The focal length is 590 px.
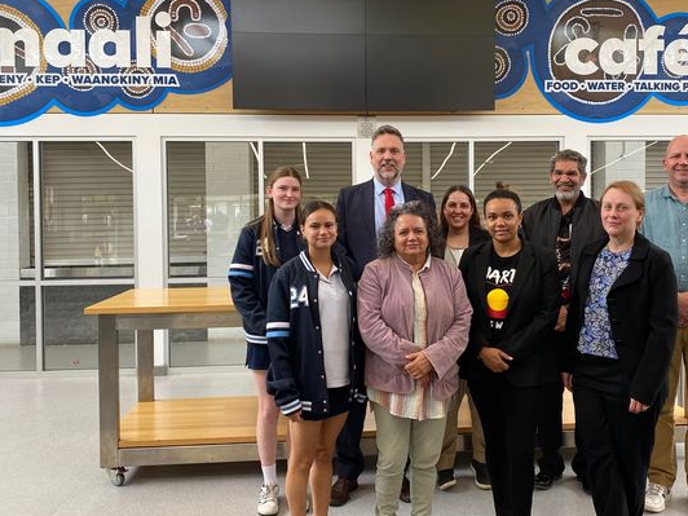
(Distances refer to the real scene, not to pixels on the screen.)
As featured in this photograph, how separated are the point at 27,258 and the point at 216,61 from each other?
2672mm

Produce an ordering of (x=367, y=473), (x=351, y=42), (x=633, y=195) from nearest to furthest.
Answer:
(x=633, y=195) < (x=367, y=473) < (x=351, y=42)

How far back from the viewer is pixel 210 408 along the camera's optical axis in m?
3.94

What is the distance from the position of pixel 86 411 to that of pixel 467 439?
3.05 meters

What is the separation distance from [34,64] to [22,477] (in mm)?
3871

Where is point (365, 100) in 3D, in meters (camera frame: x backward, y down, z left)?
(-5.44, -1.47, -0.20)

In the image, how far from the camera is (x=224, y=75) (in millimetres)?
5676

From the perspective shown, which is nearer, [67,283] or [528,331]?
[528,331]

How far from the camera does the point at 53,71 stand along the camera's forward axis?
5661mm

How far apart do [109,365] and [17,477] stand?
2.96 feet

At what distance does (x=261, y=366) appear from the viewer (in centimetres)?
293

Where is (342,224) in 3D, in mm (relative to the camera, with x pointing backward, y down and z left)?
(-3130, -180, 8)

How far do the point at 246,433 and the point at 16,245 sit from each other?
12.5 ft

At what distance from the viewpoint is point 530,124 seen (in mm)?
5775

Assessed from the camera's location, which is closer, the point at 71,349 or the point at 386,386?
the point at 386,386

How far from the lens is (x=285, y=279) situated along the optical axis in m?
2.41

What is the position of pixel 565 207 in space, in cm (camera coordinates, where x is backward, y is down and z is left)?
(-293, -26, -113)

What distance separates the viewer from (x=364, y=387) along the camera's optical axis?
253 cm

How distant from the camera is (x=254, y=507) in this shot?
10.3 ft

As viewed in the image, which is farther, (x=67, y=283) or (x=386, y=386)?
(x=67, y=283)

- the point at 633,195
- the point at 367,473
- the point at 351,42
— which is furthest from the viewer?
the point at 351,42

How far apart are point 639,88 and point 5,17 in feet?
20.2

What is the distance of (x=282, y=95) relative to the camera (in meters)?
5.44
